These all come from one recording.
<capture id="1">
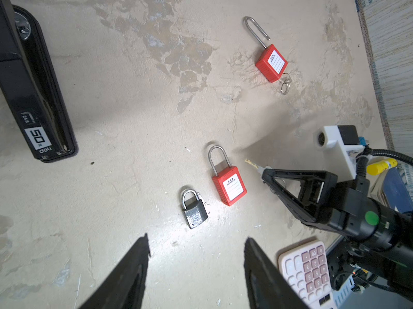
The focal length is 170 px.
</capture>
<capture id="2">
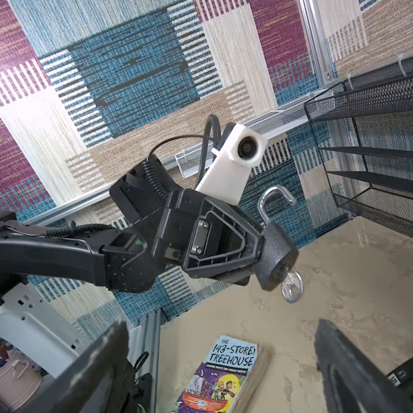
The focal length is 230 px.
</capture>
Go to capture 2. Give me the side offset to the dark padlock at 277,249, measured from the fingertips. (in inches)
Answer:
1.4 inches right.
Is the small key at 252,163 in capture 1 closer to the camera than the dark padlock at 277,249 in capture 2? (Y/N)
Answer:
N.
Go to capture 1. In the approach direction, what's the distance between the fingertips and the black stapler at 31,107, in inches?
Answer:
3.8 inches.
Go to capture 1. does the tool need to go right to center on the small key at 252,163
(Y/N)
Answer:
Y.
